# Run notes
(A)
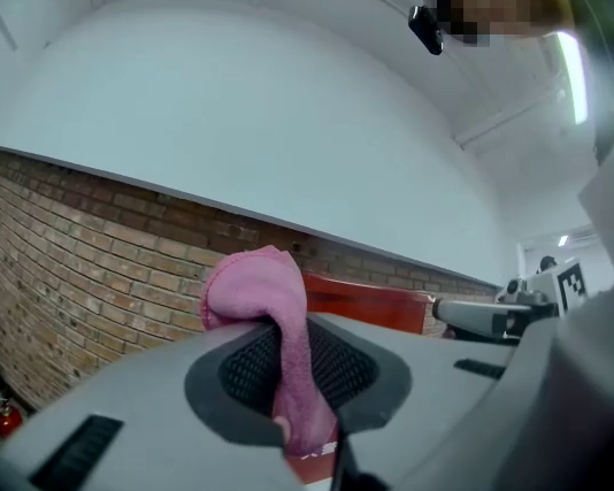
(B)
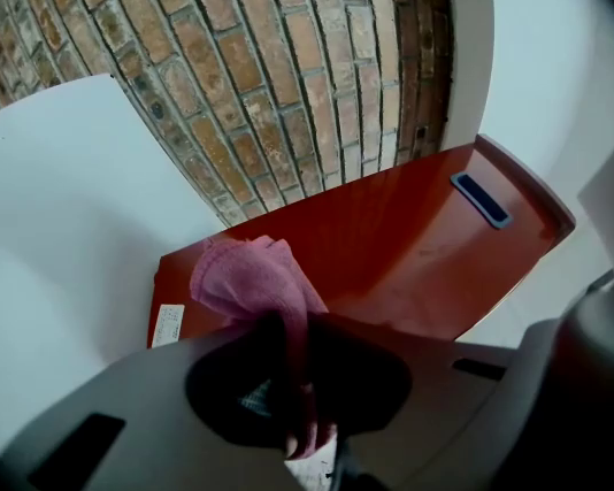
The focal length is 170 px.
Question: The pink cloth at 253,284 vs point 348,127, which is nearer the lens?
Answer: Going with the pink cloth at 253,284.

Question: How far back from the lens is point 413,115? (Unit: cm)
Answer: Looks like 34.0 centimetres.

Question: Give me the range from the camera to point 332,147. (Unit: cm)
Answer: Somewhere near 37.0 centimetres.

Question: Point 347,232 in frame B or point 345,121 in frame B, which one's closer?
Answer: Point 347,232 in frame B is nearer the lens.

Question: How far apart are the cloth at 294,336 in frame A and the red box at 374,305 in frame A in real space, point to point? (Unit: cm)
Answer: That's roughly 26.0 centimetres.

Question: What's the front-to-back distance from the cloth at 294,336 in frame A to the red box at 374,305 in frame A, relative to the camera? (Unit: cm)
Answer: Around 21.5 centimetres deeper.

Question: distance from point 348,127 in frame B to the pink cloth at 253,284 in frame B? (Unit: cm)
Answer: Roughly 39.7 centimetres.

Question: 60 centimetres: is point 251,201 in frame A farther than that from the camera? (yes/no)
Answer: No.

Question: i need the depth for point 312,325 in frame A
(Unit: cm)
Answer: I'd estimate 10.5 centimetres.

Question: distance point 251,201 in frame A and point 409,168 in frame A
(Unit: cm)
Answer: Best guess: 85.5 centimetres.

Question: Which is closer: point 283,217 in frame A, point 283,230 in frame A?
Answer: I'd say point 283,217 in frame A.

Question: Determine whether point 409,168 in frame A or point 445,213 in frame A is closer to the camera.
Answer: Point 409,168 in frame A is in front.

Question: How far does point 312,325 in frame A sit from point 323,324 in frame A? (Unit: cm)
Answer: They're about 1.1 centimetres apart.

